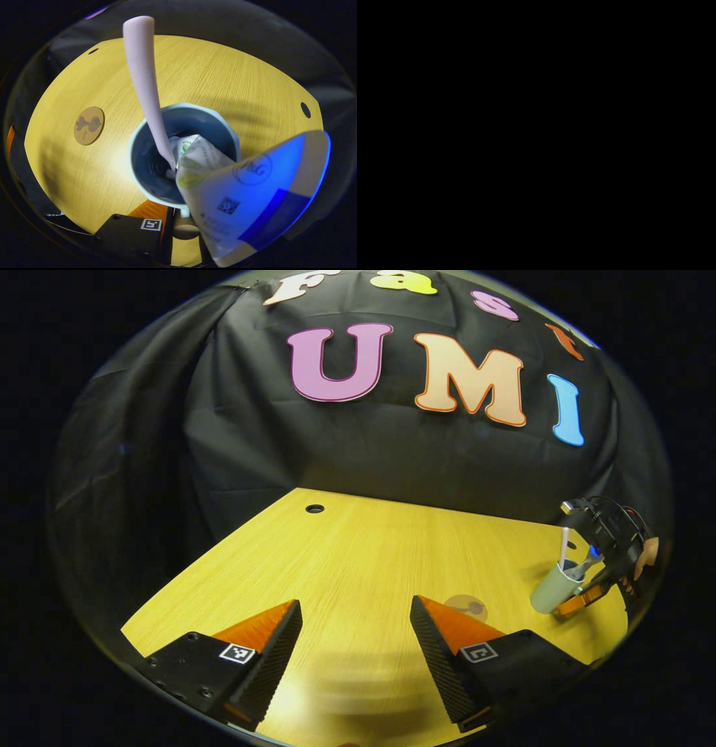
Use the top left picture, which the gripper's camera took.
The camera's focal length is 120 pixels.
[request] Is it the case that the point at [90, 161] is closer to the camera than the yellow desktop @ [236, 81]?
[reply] yes
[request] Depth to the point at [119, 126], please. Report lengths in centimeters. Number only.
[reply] 18.3
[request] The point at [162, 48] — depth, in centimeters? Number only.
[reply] 24.0
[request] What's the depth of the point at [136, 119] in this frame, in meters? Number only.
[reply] 0.185
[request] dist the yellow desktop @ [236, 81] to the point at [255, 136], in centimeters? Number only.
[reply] 13.1
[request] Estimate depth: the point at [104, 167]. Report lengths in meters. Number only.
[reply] 0.165
